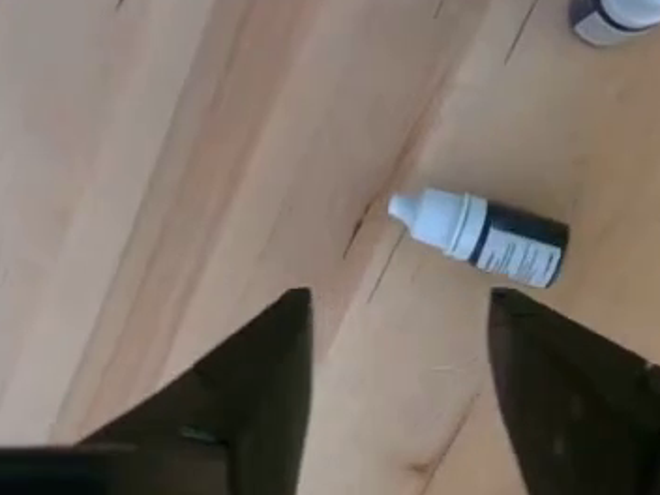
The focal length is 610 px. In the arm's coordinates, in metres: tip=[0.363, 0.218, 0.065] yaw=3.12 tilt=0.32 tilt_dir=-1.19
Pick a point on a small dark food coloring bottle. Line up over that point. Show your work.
Small dark food coloring bottle: pixel (486, 237)
Spot straight below the gripper: (422, 263)
Error right in the image ≈ 0.018 m
Error up in the image ≈ 0.009 m
Image right, in the arm's axes = (cos(yaw), sin(yaw)) = (cos(3.12), sin(3.12)) = (-1.000, 0.022)
Image up, in the arm's axes = (-sin(yaw), cos(yaw)) = (-0.022, -1.000)
Move = error right × image right + error up × image up = 0.018 × (-1.000, 0.022) + 0.009 × (-0.022, -1.000) = (-0.018, -0.009) m
Goal = tip + move = (0.363, 0.218) + (-0.018, -0.009) = (0.345, 0.209) m
Length of the move = √((-0.018)² + (-0.009)²) = 0.02012 m
Lined up before moving (within 0.02 m)? 0.02012 ≥ 0.02, so no
